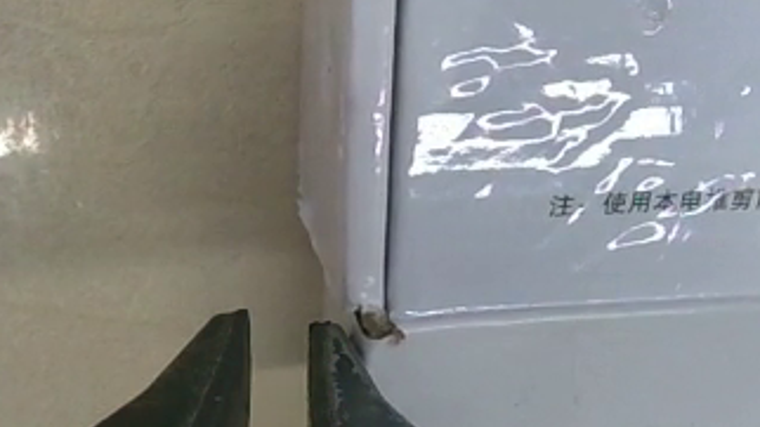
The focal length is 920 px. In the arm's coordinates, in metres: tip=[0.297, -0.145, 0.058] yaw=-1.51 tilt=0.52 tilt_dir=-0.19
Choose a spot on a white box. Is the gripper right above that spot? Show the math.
White box: pixel (688, 64)
Going straight down, the gripper lands at: (254, 222)
Gap right in the picture ≈ 0.057 m
Gap up in the picture ≈ 0.046 m
Picture right, in the arm's axes = (cos(yaw), sin(yaw)) = (cos(-1.51), sin(-1.51)) = (0.061, -0.998)
Picture up, in the arm's axes = (-sin(yaw), cos(yaw)) = (0.998, 0.061)
Move = gap right × picture right + gap up × picture up = 0.057 × (0.061, -0.998) + 0.046 × (0.998, 0.061) = (0.049, -0.054) m
Goal = tip + move = (0.297, -0.145) + (0.049, -0.054) = (0.346, -0.199) m
Length of the move = √(0.049² + (-0.054)²) = 0.073 m
Lined up (within 0.02 m)? 0.073 ≥ 0.02, so no
